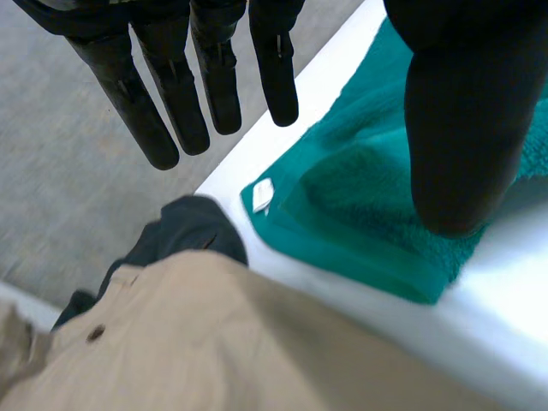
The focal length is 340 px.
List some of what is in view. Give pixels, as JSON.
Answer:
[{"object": "small white tag", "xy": [263, 195]}]

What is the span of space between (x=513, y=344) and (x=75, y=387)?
277 mm

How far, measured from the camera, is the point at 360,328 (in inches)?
7.22

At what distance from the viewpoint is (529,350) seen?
14.8 cm

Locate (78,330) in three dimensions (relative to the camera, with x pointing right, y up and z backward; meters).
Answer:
(-0.202, -0.125, -0.343)

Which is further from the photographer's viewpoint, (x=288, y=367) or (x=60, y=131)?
(x=60, y=131)

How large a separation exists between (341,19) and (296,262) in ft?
1.844

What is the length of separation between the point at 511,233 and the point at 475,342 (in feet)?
0.210

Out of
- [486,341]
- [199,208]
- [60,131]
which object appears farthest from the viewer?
[60,131]

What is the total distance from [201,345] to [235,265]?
72 millimetres

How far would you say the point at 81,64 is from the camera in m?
0.490

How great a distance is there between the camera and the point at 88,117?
510mm

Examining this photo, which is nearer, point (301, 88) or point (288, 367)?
point (288, 367)

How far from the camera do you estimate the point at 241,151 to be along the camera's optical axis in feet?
1.869

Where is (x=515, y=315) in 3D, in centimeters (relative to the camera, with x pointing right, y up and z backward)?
(11.6, -5.1, -16.0)

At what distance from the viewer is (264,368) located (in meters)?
0.175

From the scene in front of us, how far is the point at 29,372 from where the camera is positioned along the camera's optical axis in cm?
30.1

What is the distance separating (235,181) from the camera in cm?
50.2
